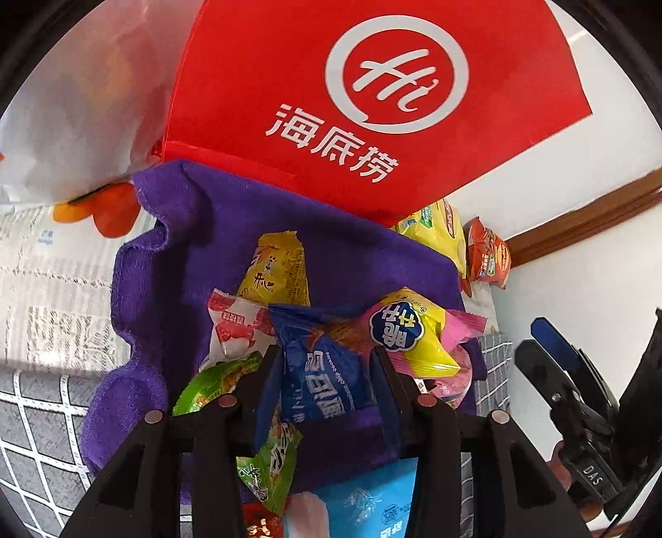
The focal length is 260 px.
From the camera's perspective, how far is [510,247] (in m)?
0.511

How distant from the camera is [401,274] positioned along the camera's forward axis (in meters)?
0.273

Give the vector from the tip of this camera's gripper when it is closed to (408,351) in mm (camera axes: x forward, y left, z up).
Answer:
(31, -55, -8)

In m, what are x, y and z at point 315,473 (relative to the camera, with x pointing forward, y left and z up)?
(0.135, 0.007, -0.122)

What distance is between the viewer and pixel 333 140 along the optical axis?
146 millimetres

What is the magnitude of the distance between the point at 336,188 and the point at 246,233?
79 mm

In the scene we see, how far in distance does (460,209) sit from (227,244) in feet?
1.312

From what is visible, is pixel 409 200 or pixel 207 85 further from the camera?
pixel 409 200

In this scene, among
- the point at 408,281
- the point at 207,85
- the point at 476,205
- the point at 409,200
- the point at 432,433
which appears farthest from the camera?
the point at 476,205

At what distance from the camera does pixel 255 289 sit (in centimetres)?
13.5

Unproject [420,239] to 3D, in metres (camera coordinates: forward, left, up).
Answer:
(0.279, -0.109, 0.055)

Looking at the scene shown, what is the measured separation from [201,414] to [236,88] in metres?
0.153

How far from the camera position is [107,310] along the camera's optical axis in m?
0.117

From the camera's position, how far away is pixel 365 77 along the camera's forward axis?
102mm

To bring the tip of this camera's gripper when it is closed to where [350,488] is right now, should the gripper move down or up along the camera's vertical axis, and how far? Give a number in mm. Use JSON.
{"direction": "down", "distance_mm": 88}

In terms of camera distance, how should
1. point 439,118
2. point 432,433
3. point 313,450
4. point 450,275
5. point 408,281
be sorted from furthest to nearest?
point 450,275 > point 408,281 > point 313,450 > point 439,118 > point 432,433

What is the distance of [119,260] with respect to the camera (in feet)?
0.330

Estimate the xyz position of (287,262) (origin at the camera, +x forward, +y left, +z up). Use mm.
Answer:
(133, 20, 13)

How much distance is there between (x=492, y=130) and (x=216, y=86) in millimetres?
177

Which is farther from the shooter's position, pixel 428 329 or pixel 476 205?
pixel 476 205

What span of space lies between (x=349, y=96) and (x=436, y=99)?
5.3cm

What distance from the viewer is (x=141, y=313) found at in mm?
101

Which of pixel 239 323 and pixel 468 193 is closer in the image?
pixel 239 323

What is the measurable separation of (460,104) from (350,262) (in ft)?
0.548

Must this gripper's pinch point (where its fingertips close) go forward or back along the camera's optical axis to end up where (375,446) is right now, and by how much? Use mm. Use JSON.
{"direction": "forward", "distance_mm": 43}

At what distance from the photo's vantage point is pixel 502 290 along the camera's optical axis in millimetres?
554

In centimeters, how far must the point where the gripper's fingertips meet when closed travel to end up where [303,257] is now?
5.2
